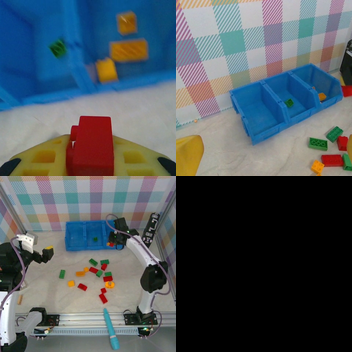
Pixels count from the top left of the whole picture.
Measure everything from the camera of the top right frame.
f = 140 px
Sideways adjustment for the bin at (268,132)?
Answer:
1.7 cm to the left.
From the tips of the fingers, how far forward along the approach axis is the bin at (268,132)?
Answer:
About 32.8 cm.
